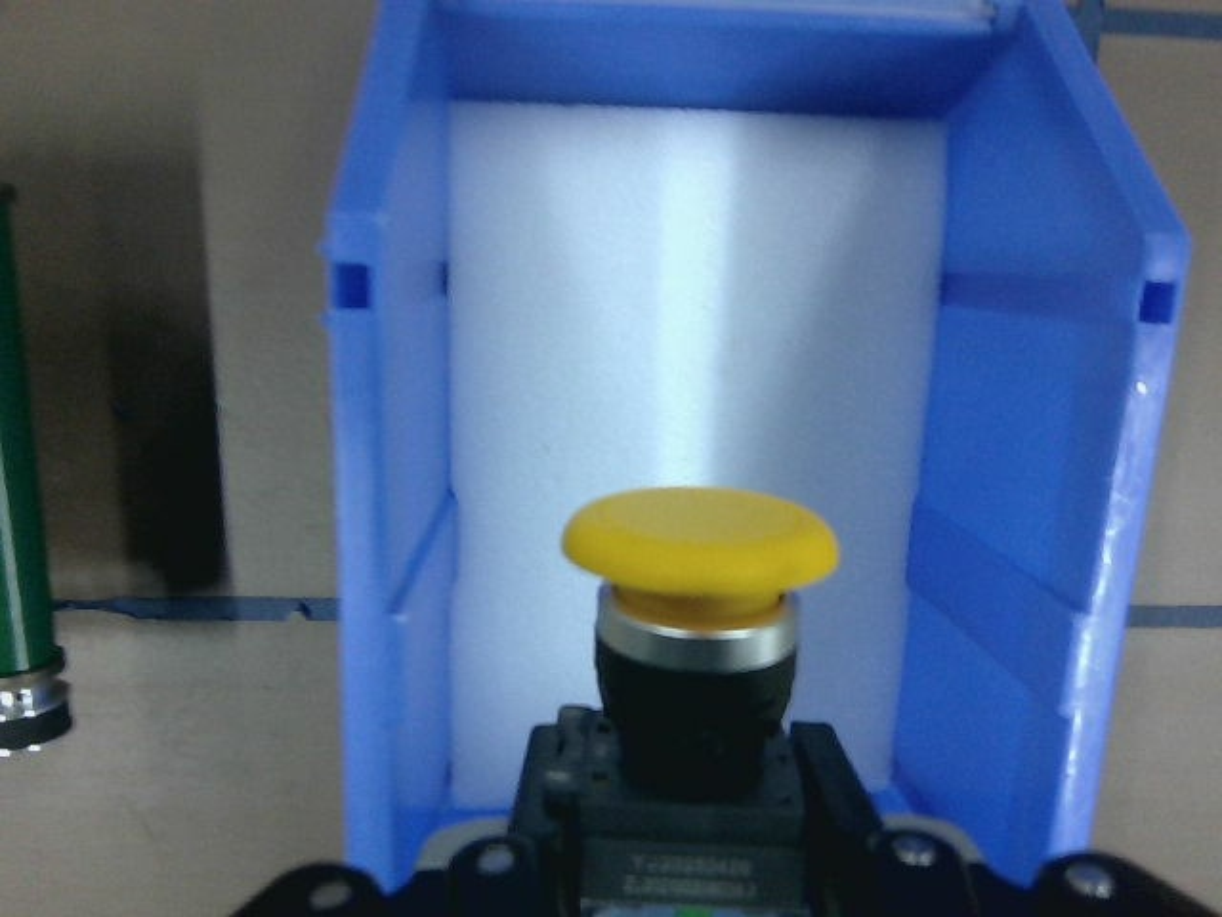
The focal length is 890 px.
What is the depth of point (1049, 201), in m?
0.250
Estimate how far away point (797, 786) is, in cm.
13.4
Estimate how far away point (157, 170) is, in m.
0.320
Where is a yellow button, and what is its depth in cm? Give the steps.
Position in the image: (736, 549)
Opposite edges: (563, 540), (837, 561)
Apparent span = √((837 - 563)² + (561 - 540)²) = 275 px
Physical span ≈ 4.3 cm
Distance = focal length · physical span / apparent span = 890 · 4.3 / 275 = 13.9 cm
